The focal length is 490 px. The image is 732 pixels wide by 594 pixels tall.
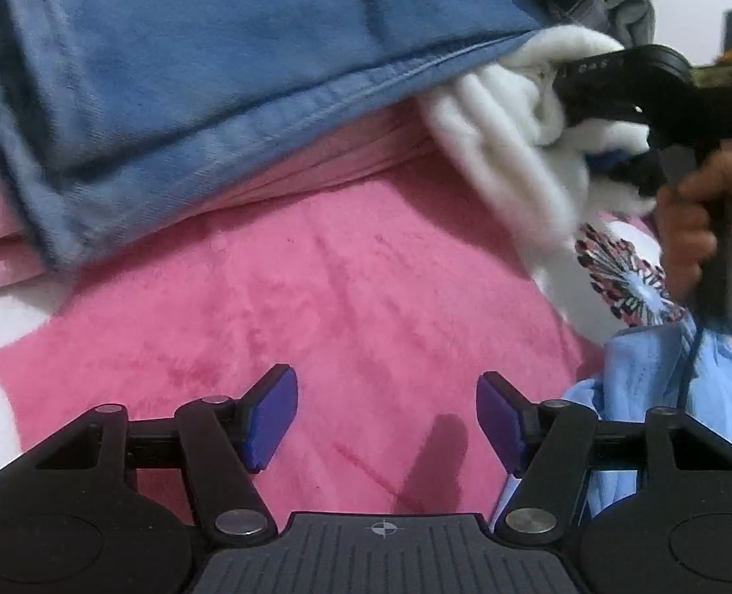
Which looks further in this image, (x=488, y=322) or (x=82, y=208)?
(x=488, y=322)

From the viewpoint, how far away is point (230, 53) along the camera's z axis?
16.3cm

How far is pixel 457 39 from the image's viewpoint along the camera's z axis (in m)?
0.23

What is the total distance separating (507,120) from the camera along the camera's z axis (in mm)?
259

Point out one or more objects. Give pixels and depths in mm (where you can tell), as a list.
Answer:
- pink blanket (319, 280): 192 mm
- light blue garment (647, 404)
- white fluffy garment (490, 123): 258 mm

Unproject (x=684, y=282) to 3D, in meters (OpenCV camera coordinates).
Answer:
(0.155, -0.005, 0.203)

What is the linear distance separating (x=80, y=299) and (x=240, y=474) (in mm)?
103

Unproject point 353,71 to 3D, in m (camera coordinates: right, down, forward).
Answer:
(-0.006, -0.105, 0.211)

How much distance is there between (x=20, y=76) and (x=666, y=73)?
25.3cm

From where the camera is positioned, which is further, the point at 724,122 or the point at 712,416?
the point at 712,416

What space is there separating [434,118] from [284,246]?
0.12 metres

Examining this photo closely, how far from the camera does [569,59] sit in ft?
0.80

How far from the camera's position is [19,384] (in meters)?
0.12

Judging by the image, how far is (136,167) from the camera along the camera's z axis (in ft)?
0.45

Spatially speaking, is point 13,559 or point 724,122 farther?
point 724,122

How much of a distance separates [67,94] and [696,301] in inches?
10.55

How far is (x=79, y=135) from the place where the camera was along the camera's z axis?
119mm

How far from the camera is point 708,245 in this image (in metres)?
0.19
